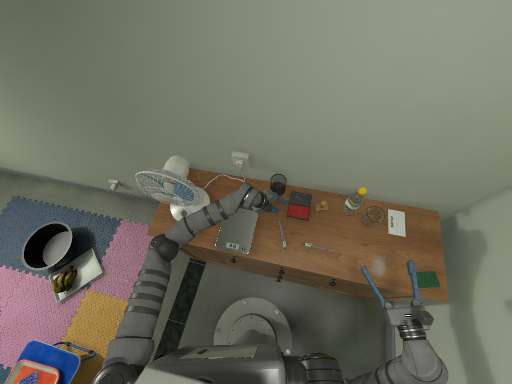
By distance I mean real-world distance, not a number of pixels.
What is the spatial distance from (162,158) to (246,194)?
0.78 m

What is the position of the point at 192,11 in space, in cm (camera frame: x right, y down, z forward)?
(-16.1, -45.6, 59.0)

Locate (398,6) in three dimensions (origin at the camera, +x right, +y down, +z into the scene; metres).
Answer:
(0.298, -0.388, 0.488)

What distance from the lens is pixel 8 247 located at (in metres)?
2.03

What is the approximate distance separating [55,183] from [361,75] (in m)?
2.82

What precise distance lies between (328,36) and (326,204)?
0.72 m

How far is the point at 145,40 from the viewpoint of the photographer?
0.69 metres

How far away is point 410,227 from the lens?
1.12m

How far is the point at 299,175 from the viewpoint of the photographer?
3.861ft

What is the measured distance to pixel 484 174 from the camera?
2.864 feet

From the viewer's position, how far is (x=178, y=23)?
62.5 centimetres

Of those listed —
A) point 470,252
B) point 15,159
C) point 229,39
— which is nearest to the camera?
point 229,39

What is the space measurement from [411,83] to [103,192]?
2481mm

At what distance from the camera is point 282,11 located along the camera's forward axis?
544 millimetres

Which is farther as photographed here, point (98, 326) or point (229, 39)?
point (98, 326)

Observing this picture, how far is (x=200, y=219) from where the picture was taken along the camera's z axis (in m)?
0.79

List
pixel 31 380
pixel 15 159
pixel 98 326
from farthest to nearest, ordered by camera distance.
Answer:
pixel 15 159
pixel 98 326
pixel 31 380

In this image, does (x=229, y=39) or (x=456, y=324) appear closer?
(x=229, y=39)

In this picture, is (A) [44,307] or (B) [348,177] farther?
(A) [44,307]

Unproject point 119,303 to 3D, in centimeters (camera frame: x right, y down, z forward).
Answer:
(-104.1, 85.0, 178.0)

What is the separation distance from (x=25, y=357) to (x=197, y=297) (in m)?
1.06

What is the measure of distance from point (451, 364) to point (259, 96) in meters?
1.40

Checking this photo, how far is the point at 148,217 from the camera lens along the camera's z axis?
2.09 m
